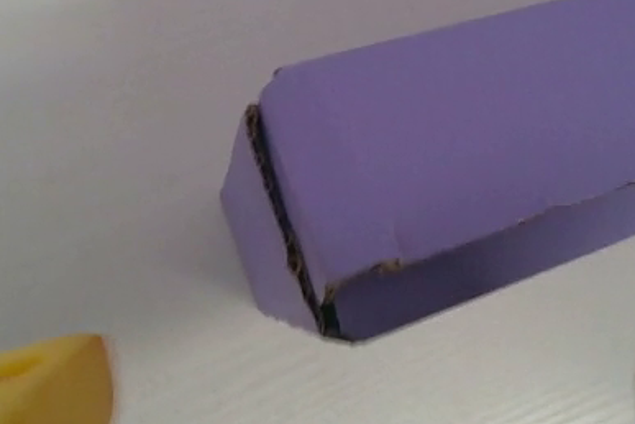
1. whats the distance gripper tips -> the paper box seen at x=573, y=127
about 58 millimetres
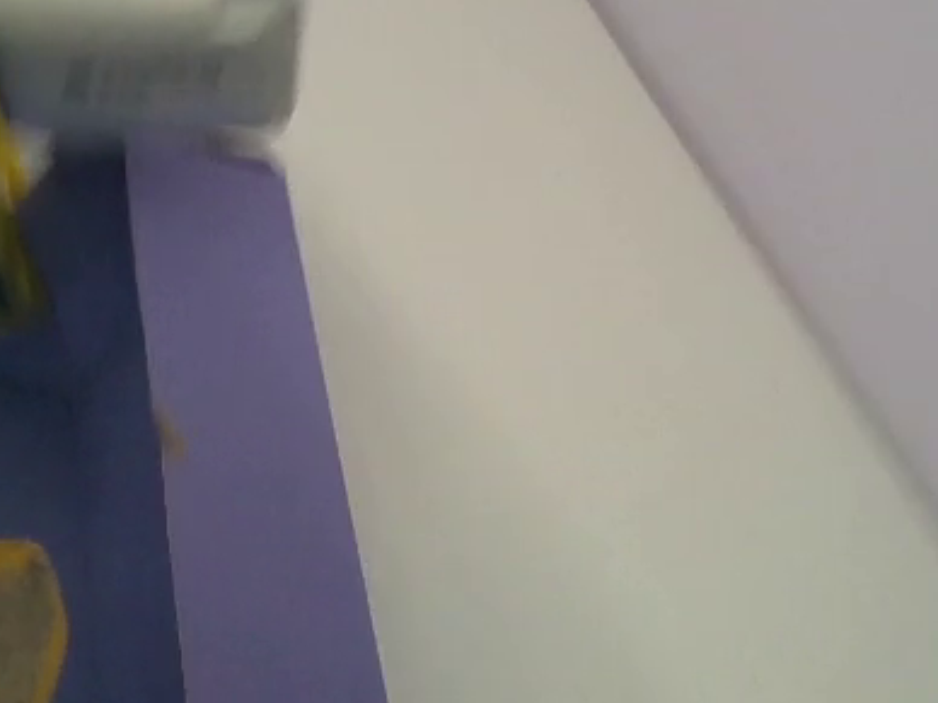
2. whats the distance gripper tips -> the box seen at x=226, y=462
about 79 millimetres
